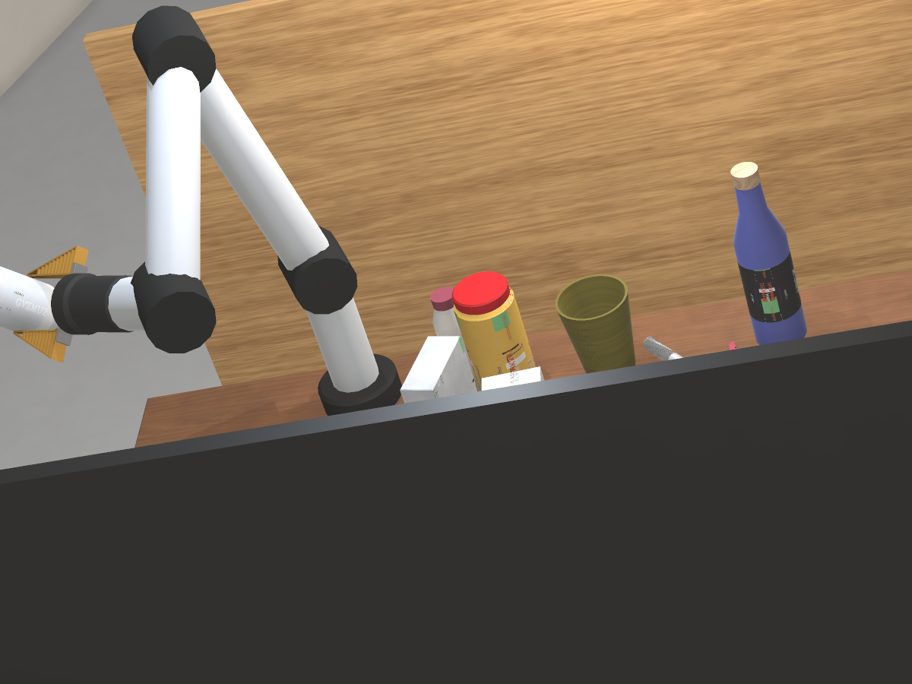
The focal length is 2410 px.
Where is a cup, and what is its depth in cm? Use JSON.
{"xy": [598, 321], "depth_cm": 271.8}
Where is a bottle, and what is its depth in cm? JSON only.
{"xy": [765, 263], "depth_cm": 267.8}
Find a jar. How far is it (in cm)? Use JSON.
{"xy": [491, 325], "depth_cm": 273.2}
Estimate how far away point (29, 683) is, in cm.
222.7
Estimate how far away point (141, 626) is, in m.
2.17
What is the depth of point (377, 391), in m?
2.83
